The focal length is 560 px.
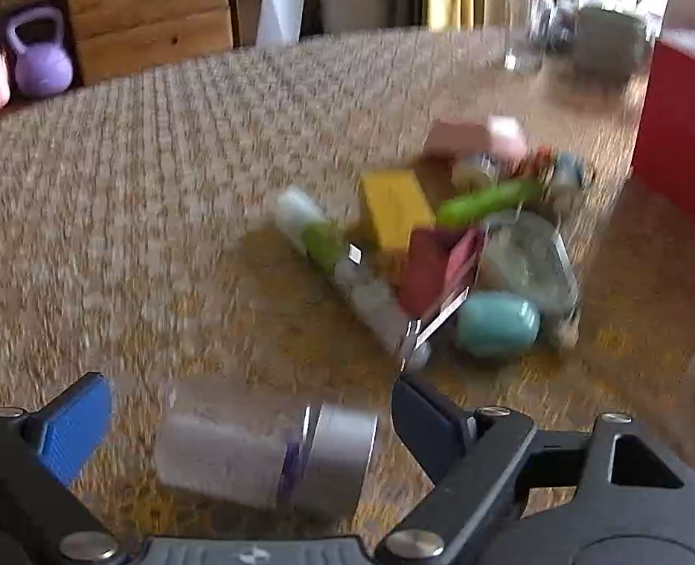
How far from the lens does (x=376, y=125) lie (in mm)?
437

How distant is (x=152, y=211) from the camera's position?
334 millimetres

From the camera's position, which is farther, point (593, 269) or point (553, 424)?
point (593, 269)

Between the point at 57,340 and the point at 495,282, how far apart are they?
0.711ft

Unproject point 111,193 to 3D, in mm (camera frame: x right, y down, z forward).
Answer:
(-159, -60, 352)

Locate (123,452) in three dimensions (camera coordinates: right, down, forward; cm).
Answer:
(-8.5, 6.8, 20.0)

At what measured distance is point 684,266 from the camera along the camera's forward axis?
0.978ft

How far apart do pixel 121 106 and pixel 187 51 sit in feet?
3.960

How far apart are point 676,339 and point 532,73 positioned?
1.296ft

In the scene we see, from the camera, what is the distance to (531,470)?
0.302 ft

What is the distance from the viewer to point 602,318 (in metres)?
0.264

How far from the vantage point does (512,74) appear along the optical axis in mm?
547

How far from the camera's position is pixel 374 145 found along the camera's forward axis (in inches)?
16.05

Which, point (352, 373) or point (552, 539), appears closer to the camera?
point (552, 539)

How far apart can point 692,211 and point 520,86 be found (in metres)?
0.245

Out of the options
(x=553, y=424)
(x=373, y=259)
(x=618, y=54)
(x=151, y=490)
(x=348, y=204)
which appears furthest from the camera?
(x=618, y=54)

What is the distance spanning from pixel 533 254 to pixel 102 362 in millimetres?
217

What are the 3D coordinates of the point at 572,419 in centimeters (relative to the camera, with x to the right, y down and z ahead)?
(9.6, 5.8, 21.8)

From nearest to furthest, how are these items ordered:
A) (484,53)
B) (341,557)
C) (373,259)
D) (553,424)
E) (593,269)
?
1. (341,557)
2. (553,424)
3. (373,259)
4. (593,269)
5. (484,53)

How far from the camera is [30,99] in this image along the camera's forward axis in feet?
4.460

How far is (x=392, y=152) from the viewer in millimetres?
399

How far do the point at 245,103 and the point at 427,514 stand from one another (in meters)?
0.459

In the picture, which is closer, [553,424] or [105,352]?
[553,424]
